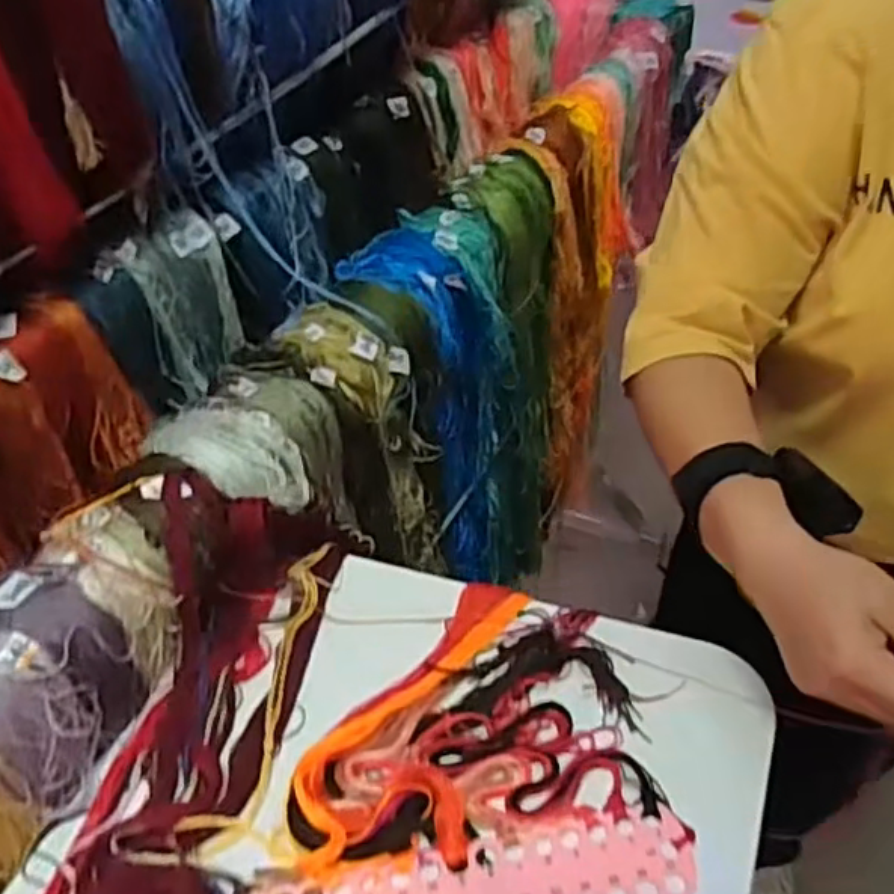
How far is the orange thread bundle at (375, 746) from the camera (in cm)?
53.4
